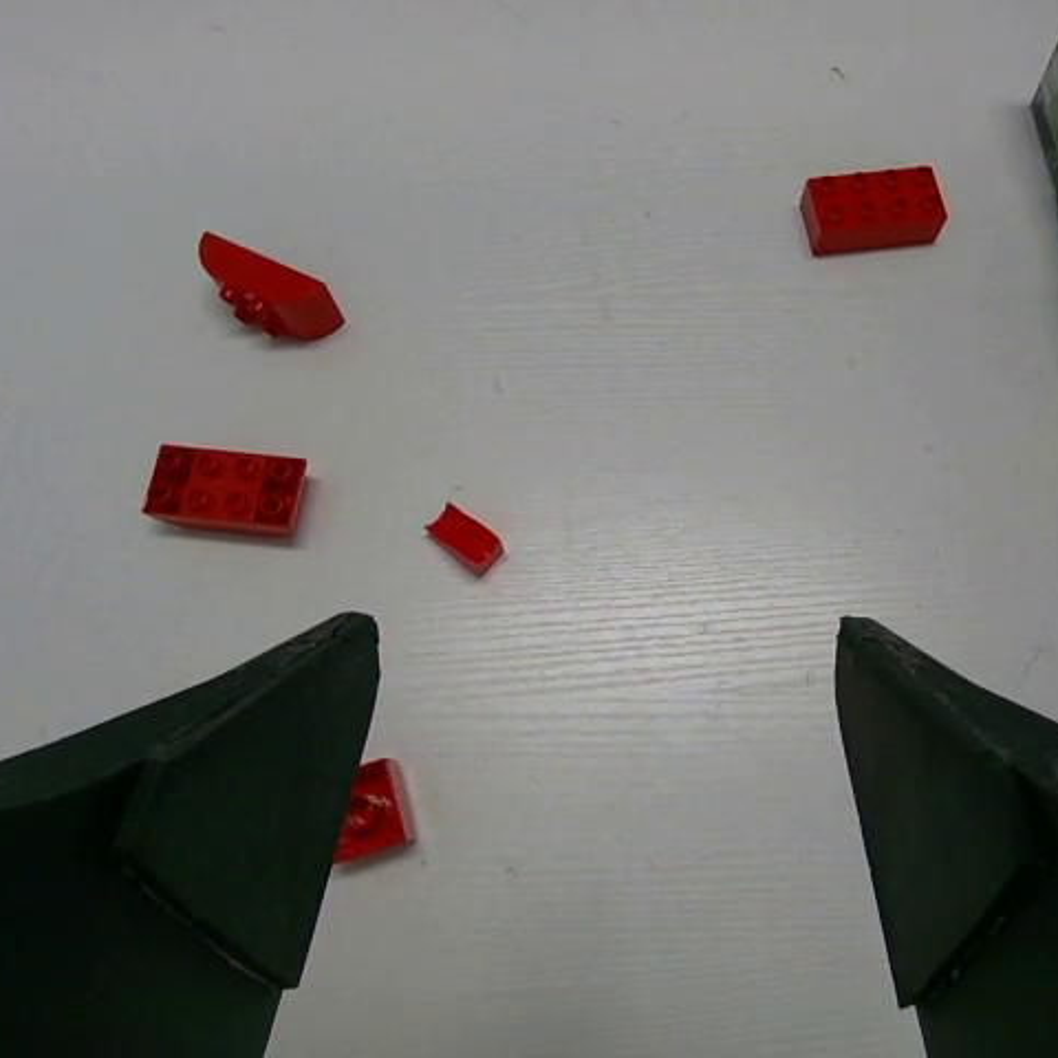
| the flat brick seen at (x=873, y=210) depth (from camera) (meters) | 0.412 |
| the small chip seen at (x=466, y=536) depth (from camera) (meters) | 0.366 |
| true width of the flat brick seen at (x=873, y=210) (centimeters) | 3.7 |
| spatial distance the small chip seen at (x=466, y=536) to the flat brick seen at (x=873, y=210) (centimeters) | 24.7 |
